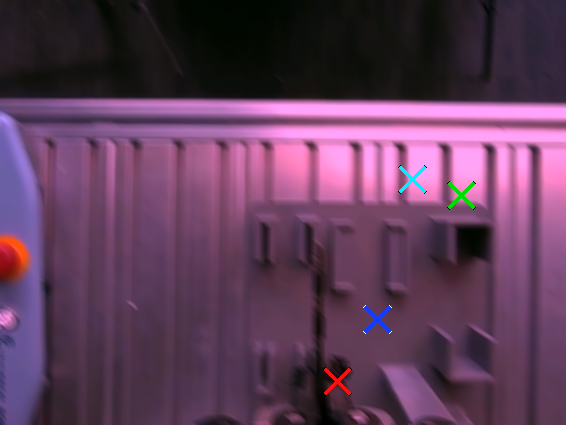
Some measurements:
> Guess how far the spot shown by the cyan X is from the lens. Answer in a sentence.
Relative to the camera, the spot shown by the cyan X sits at a depth of 37.2 centimeters.
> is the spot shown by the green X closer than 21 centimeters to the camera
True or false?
false
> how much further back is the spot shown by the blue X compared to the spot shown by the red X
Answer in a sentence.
The additional distance from the camera to the spot shown by the blue X, beyond the spot shown by the red X, is 22.8 centimeters.
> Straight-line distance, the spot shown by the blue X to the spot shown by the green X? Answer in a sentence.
Taking depth into account, the spot shown by the blue X and the spot shown by the green X are 13.3 centimeters apart.
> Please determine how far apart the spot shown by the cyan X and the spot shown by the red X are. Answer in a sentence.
The direct distance between the spot shown by the cyan X and the spot shown by the red X works out to 26.7 centimeters.
